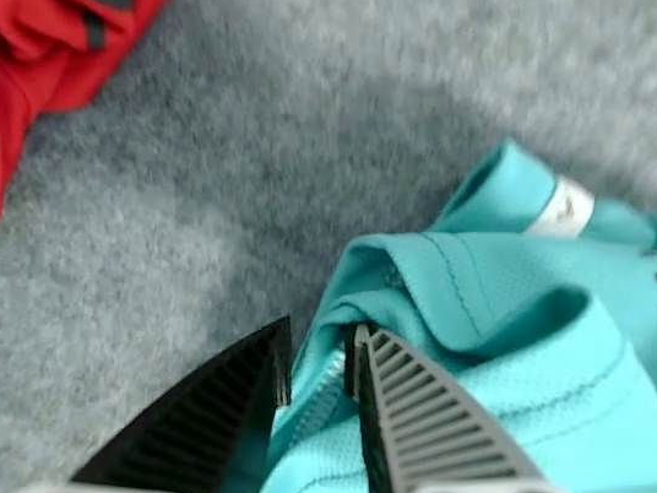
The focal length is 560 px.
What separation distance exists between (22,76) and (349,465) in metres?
0.12

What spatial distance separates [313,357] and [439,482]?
0.207ft

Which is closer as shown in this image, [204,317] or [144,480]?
[144,480]

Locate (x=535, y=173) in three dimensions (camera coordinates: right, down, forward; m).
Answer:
(0.048, -0.017, 0.132)

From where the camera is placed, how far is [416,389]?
0.10 m

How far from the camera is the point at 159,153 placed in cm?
14.1

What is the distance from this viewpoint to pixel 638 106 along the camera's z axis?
0.14 m

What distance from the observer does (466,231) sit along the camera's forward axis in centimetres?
13.9

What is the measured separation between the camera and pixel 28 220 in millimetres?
143

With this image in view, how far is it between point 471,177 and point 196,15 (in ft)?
0.26

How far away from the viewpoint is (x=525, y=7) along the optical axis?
0.456ft

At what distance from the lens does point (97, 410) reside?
0.15m

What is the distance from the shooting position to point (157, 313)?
5.80 inches

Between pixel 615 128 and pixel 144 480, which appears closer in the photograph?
pixel 144 480

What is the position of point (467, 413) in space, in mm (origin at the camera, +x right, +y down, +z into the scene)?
(23, 28, 94)

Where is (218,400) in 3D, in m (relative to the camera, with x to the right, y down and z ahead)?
(-0.020, 0.028, 0.101)

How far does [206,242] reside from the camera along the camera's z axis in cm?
14.5

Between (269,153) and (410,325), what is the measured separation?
2.18 inches

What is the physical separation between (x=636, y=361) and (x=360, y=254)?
69 mm

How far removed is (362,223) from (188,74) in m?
0.06
